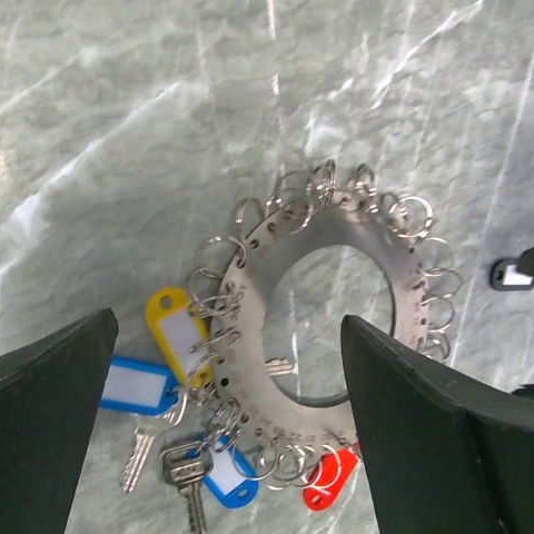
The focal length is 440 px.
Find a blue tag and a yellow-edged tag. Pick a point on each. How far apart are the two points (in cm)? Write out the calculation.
Blue tag: at (137, 386), depth ≈ 19.0 cm
Yellow-edged tag: at (176, 330), depth ≈ 19.5 cm
Difference in the image plane ≈ 2.9 cm
Depth difference = 19.5 − 19.0 = 0.5 cm
Distance = √(difference in the image plane² + depth difference²) = √(2.9² + 0.5²) = 2.9 cm
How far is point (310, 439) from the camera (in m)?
0.24
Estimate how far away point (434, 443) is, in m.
0.08
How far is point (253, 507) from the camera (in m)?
0.23
